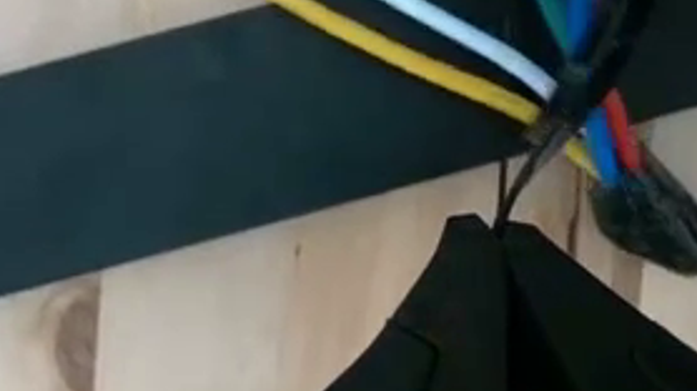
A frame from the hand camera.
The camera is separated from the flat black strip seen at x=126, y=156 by twenty centimetres.
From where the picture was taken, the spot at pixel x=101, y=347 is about twenty-one centimetres away.
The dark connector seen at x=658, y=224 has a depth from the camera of nineteen centimetres.
